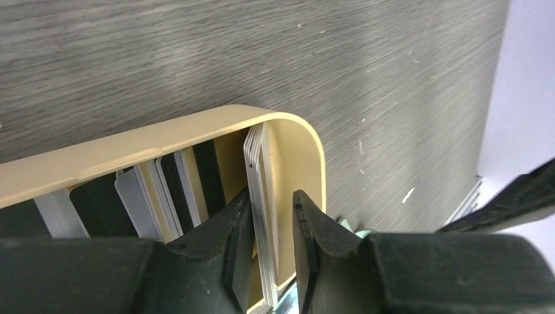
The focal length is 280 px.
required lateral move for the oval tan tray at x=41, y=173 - left
